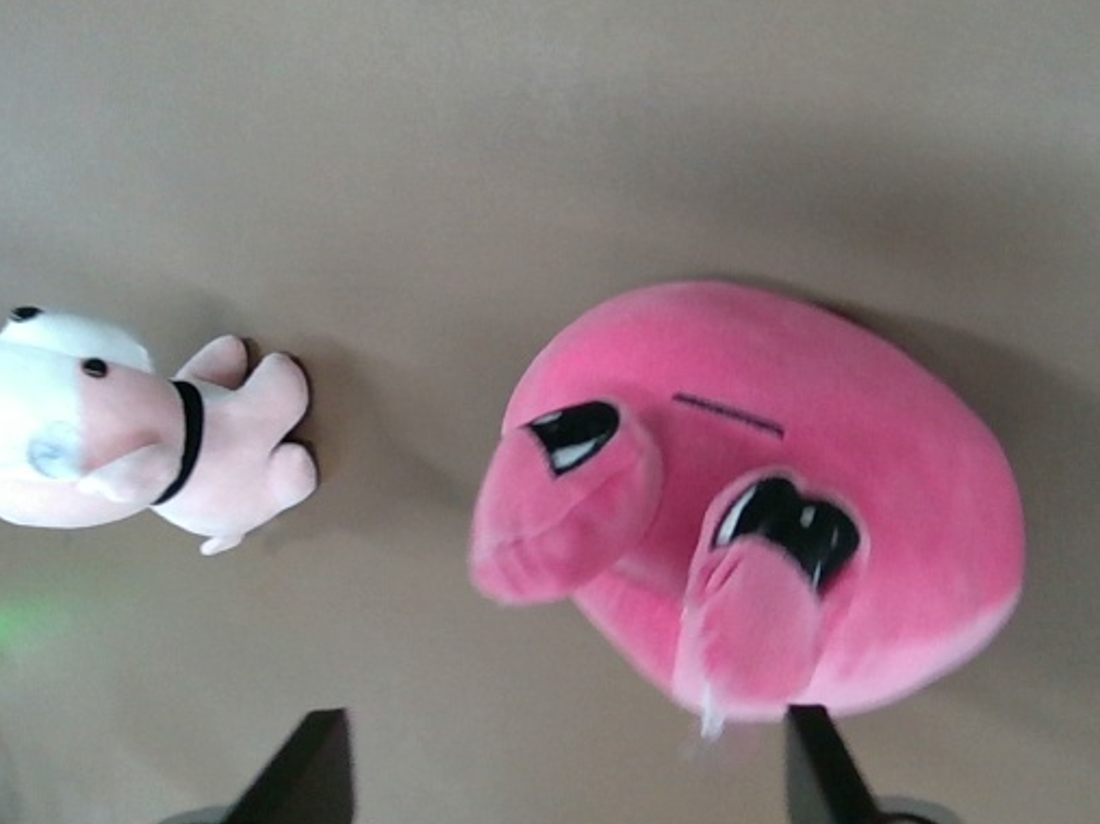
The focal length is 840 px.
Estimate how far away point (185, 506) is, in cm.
48.2
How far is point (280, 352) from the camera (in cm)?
51.9
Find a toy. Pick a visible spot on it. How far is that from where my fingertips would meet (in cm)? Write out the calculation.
Where the fingertips would meet: pixel (568, 729), depth ≈ 16.4 cm
Toy: pixel (61, 426), depth ≈ 39.6 cm
Ahead = object depth − fingertip depth = 39.6 − 16.4 = 23.2 cm
Right of the fingertips ≈ -25.7 cm
Down from the fingertips ≈ -5.9 cm
Total distance = √(ahead² + right² + down²) = √(23.2² + (-25.7)² + (-5.9)²) = 35.1 cm
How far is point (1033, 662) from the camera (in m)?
0.35
